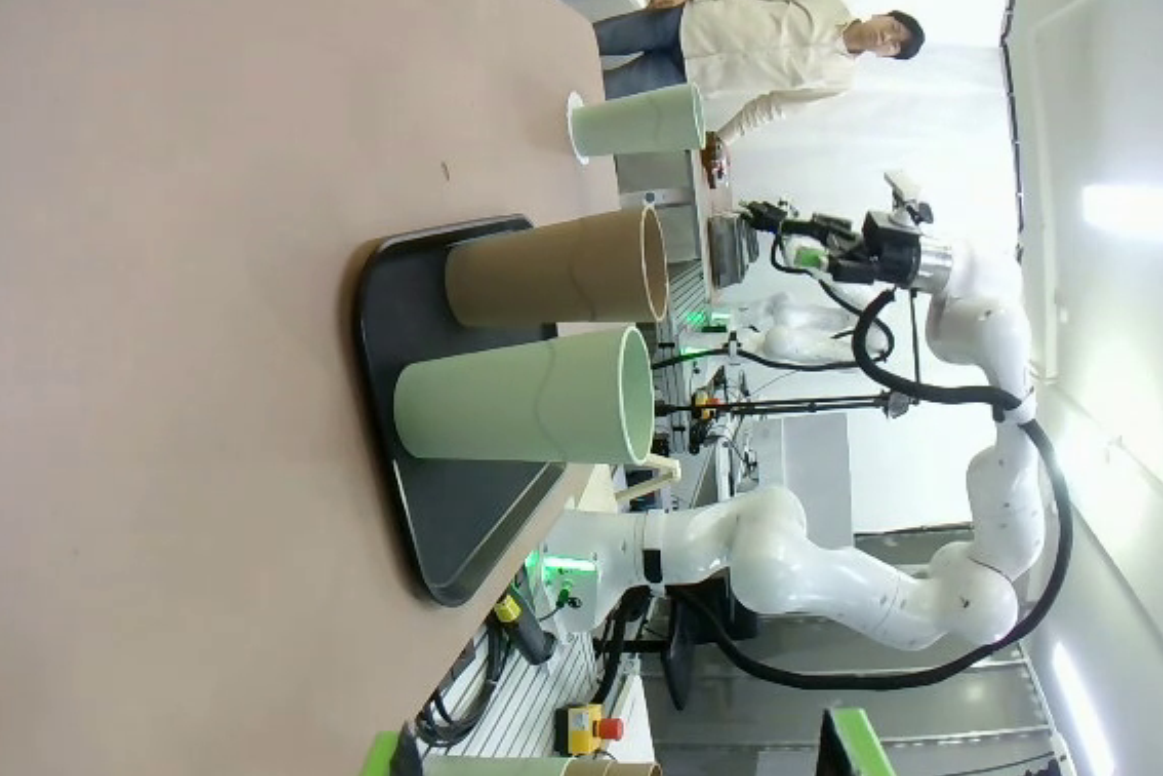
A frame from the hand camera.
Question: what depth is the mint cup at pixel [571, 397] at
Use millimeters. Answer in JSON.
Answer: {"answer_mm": 416}

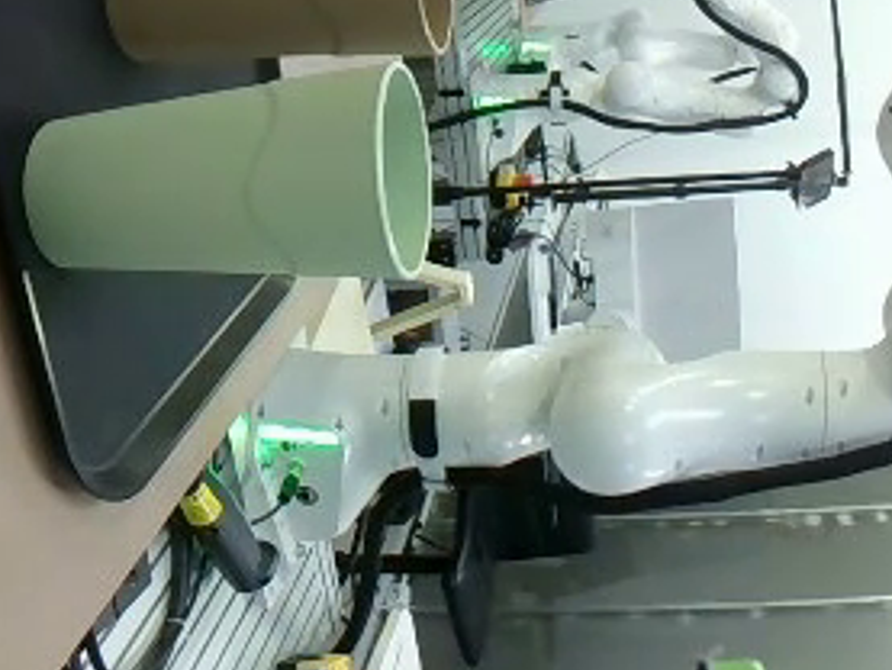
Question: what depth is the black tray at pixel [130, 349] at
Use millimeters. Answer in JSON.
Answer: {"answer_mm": 596}

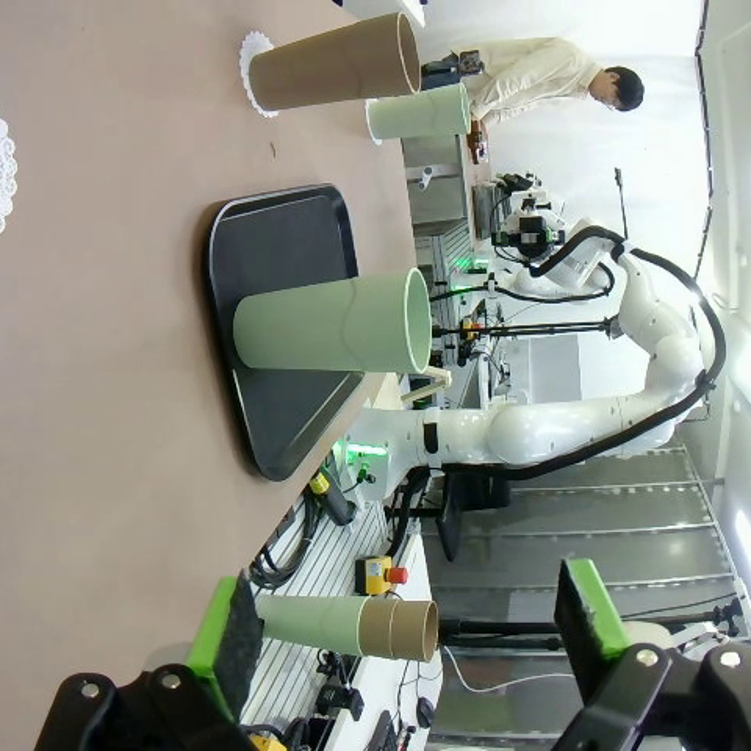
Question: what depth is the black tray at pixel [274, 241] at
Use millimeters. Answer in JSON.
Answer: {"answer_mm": 554}

